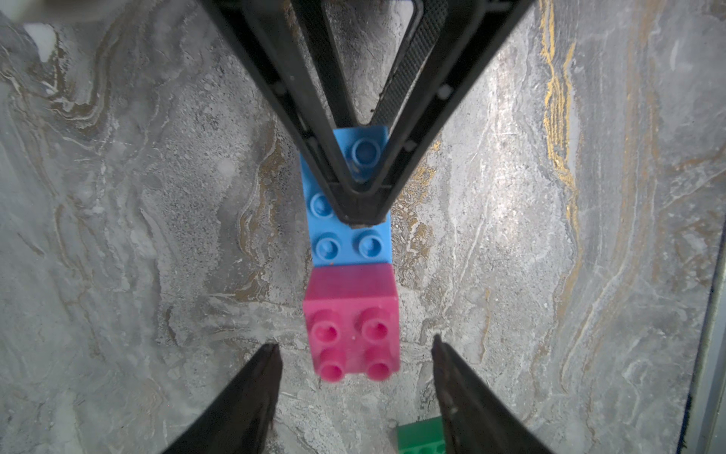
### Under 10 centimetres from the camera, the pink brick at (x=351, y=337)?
yep

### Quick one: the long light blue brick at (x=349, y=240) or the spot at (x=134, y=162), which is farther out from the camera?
the spot at (x=134, y=162)

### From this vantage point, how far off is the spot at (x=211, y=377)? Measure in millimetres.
232 millimetres

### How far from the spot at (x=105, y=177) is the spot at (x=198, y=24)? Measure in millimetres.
119 millimetres

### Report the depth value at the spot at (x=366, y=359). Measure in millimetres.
83 millimetres

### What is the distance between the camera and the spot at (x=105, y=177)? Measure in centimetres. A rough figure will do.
18 centimetres

